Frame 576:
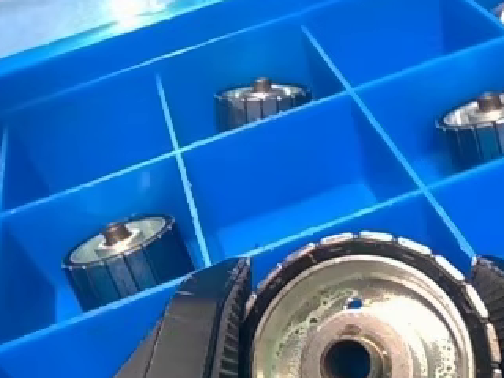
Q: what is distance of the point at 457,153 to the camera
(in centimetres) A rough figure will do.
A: Approximately 18 centimeters
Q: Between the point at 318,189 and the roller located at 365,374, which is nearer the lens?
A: The roller located at 365,374
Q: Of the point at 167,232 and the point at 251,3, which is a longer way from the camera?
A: The point at 251,3
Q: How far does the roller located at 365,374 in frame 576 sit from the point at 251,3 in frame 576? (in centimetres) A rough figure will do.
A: Approximately 16 centimeters
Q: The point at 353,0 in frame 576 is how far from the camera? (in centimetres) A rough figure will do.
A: Approximately 22 centimeters
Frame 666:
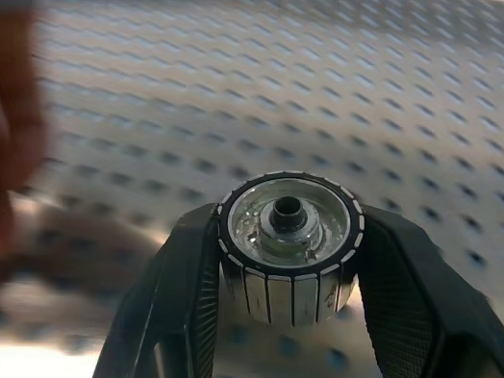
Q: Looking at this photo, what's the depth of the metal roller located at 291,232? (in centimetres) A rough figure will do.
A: Approximately 9 centimeters
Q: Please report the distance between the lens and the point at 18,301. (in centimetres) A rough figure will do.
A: Approximately 12 centimeters
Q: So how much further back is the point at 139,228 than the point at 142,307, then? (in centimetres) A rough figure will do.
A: Approximately 9 centimeters
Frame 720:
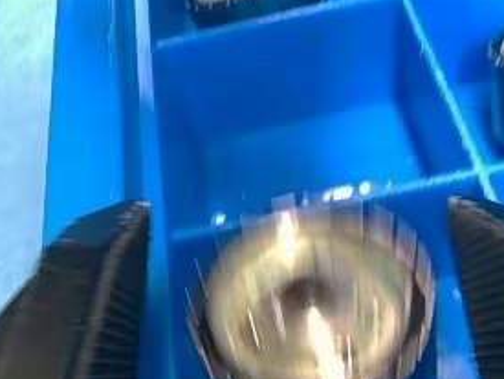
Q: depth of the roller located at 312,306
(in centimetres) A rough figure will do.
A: Approximately 11 centimeters
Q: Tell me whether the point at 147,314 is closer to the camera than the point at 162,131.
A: Yes
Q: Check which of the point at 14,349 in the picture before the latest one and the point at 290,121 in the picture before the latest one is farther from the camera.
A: The point at 290,121 in the picture before the latest one
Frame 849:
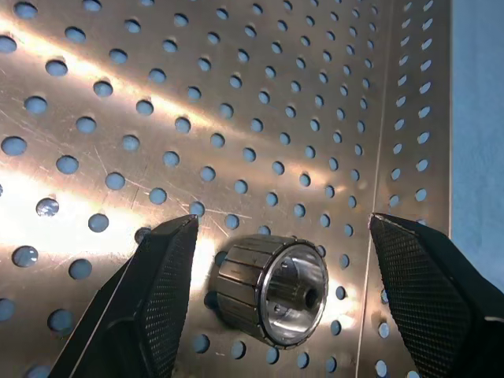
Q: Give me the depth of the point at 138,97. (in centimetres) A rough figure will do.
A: Approximately 13 centimeters
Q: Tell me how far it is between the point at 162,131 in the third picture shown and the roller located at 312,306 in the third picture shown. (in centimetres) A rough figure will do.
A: Approximately 5 centimeters
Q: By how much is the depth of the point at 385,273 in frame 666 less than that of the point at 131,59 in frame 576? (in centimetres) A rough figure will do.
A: 14 centimeters
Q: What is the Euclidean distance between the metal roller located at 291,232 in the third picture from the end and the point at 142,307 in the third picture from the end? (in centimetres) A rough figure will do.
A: Approximately 4 centimeters
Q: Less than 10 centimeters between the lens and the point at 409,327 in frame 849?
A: Yes
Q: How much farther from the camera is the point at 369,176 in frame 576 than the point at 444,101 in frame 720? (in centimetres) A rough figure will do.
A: 5 centimeters
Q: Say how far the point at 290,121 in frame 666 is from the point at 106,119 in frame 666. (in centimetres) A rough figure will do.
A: Approximately 9 centimeters
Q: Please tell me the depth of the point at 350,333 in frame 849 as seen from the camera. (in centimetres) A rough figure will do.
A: Approximately 16 centimeters
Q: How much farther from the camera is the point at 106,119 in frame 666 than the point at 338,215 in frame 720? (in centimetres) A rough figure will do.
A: 6 centimeters
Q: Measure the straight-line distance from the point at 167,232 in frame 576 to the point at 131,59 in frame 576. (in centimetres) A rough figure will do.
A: Approximately 7 centimeters
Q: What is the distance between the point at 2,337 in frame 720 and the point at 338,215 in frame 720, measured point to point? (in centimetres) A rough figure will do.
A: Approximately 6 centimeters
